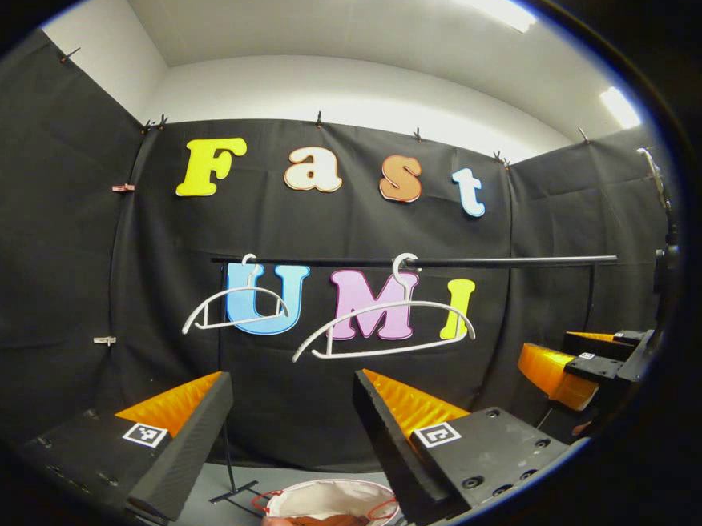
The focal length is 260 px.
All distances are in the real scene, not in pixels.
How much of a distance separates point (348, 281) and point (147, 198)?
37.43 inches

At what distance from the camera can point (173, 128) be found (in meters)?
0.861

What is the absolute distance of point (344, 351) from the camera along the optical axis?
3.078ft

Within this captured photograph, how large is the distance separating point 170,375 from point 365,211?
3.805 feet

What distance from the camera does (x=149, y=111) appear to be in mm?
893

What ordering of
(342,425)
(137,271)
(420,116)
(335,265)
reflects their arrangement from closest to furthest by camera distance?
(335,265) < (137,271) < (342,425) < (420,116)

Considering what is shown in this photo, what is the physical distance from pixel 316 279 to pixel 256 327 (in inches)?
12.04

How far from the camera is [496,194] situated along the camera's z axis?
1.169 m

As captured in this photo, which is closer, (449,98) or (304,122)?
(304,122)

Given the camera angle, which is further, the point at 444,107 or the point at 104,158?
the point at 444,107

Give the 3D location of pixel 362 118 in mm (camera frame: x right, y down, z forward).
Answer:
(104, -837, 1135)

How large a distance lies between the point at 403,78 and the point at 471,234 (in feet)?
4.205

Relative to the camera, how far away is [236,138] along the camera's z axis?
0.937 metres

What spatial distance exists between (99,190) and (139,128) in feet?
1.529

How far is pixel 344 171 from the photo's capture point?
103.0 cm

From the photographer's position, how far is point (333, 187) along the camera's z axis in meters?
1.013

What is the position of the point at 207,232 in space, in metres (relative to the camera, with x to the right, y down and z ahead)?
(-0.555, -0.138, 0.882)

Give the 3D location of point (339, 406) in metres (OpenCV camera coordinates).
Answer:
(-0.013, 0.682, 0.924)

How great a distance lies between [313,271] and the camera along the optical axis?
939 mm

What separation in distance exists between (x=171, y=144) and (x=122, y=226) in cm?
50.0

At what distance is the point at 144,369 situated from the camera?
0.755m

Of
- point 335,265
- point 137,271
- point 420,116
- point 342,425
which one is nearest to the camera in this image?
point 335,265

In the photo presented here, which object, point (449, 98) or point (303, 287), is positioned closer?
point (303, 287)
